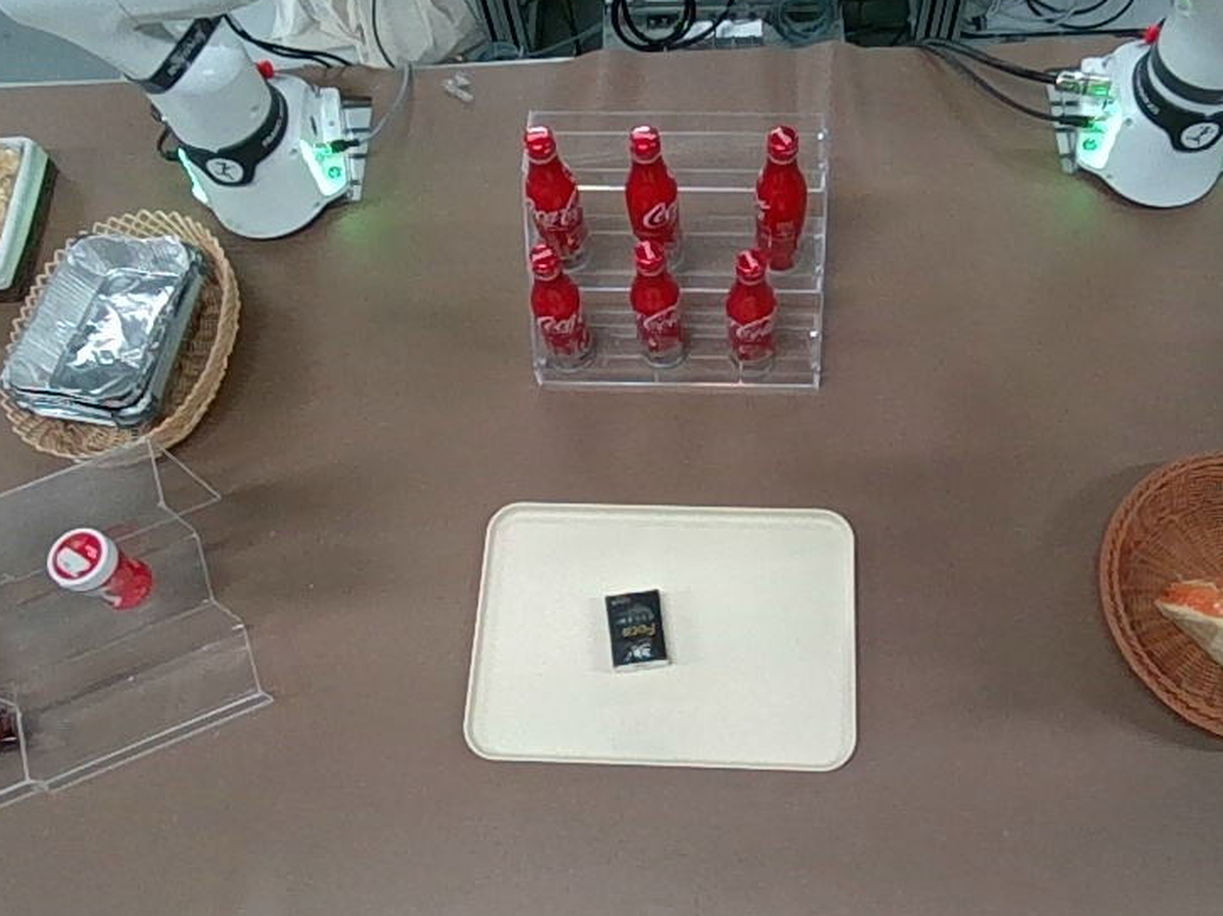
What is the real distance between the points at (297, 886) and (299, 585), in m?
0.29
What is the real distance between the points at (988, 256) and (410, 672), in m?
0.76
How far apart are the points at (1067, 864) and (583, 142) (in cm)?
94.0
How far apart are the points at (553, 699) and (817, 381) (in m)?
0.43
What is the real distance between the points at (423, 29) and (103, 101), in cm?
91.6
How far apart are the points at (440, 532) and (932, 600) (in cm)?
50.4
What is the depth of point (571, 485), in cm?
115.8
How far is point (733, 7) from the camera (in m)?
2.14
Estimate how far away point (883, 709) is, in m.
1.05
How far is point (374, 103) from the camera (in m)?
1.36
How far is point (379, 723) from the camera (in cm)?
106.8
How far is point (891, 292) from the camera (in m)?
1.23
